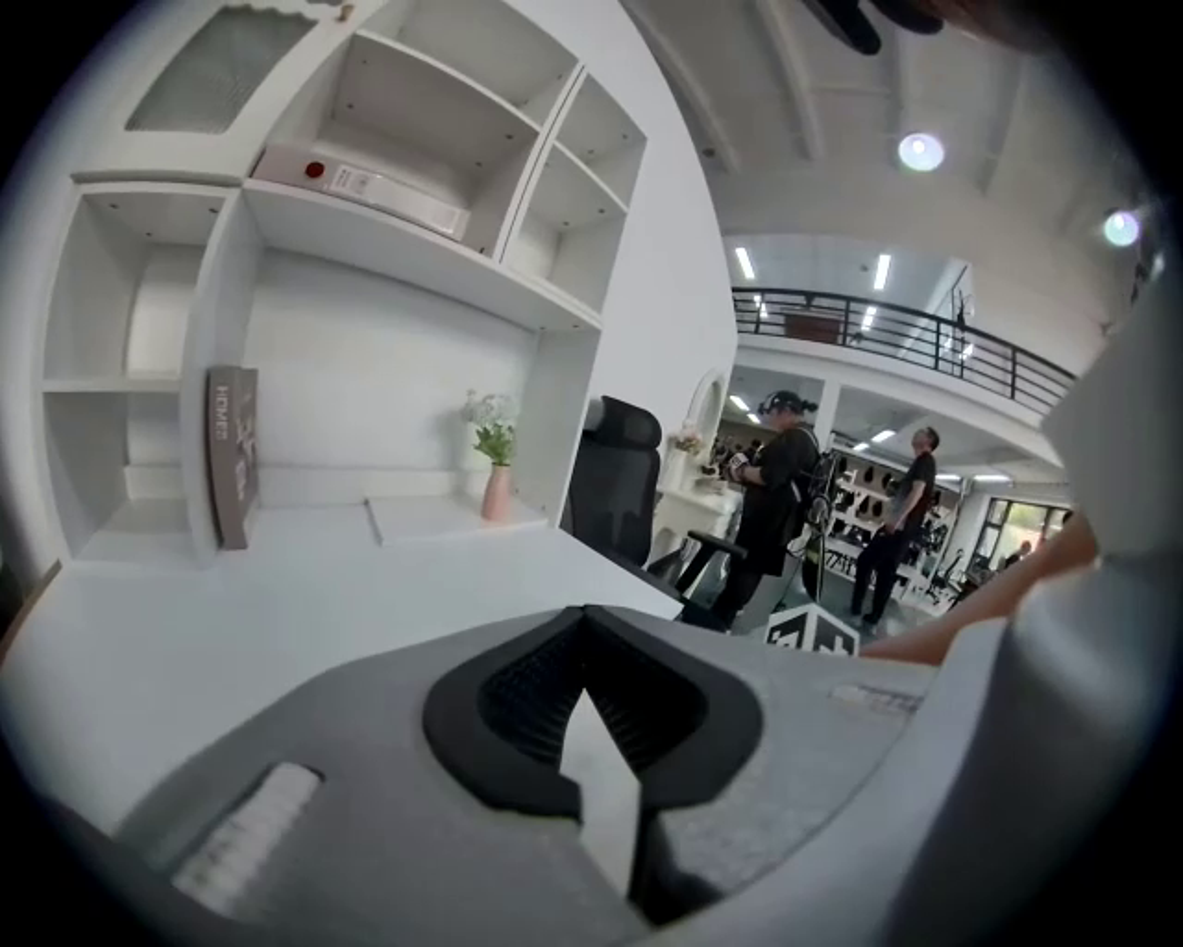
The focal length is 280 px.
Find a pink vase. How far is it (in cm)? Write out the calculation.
Pixel: (494, 507)
Endpoints: (495, 465), (495, 522)
Size in pixels = 522 - 465 = 57 px
Real size: about 13.6 cm
Depth = focal length * real size / size in pixels = 280 * 13.6 / 57 = 66.8 cm
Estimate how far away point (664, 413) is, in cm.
148.4
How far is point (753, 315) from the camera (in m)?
3.742
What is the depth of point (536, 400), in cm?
77.1
